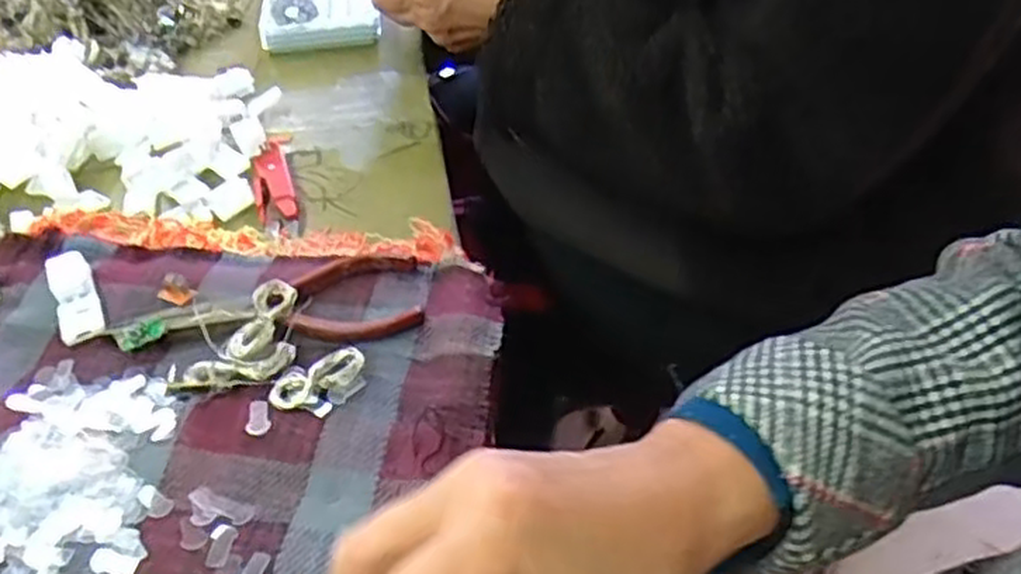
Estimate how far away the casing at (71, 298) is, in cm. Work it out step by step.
Edge pixels: (64, 252), (85, 340)
Physical span ≈ 4.6 cm
Span in the image = sqrt((85 - 64)^2 + (340 - 252)^2) = 90 px
Focal length ≈ 840 px
Depth = focal length * physical span / span in the image = 840 * 4.6 / 90 = 42.9 cm
